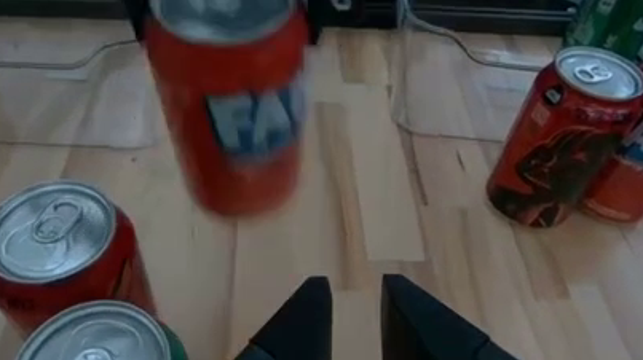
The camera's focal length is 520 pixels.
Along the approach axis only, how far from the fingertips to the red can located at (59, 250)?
96 millimetres
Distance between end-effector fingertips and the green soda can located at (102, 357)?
112 millimetres
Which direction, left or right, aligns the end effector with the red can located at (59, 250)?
left
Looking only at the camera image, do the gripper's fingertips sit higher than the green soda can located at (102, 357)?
yes
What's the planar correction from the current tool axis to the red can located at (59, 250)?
left: 107 millimetres, down: 35 millimetres
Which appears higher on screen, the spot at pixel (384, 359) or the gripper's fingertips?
the gripper's fingertips
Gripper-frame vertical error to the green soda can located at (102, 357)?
down: 57 millimetres
